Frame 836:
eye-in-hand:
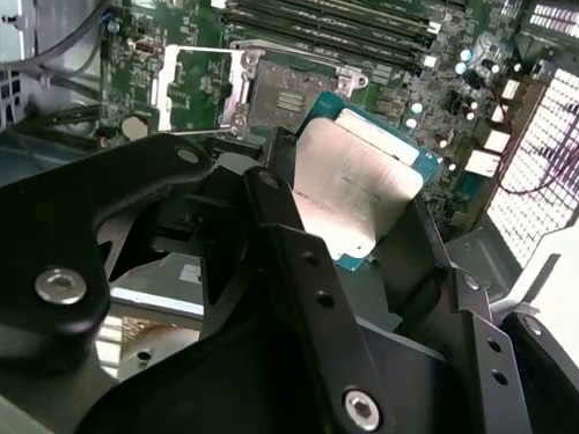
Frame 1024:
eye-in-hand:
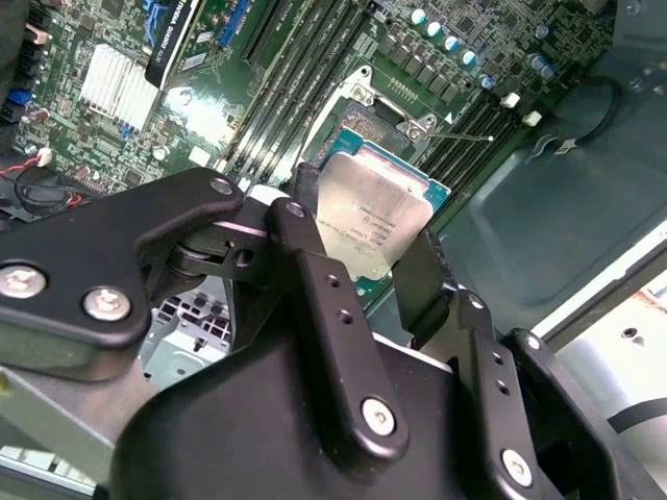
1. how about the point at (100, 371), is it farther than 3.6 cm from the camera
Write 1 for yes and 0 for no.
1
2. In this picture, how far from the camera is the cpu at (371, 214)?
I'd estimate 14.9 cm.
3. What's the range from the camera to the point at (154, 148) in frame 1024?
The point at (154, 148) in frame 1024 sits about 29.9 cm away.
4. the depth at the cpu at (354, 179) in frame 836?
The cpu at (354, 179) in frame 836 sits about 14.8 cm away.
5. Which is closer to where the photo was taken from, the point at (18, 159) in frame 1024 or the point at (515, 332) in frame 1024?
I'd say the point at (515, 332) in frame 1024.
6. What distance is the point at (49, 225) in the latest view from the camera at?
It's 7.1 cm away.
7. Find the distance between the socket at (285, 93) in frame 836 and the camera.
Approximately 34.2 cm.
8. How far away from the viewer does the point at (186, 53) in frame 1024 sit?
Roughly 20.7 cm from the viewpoint.
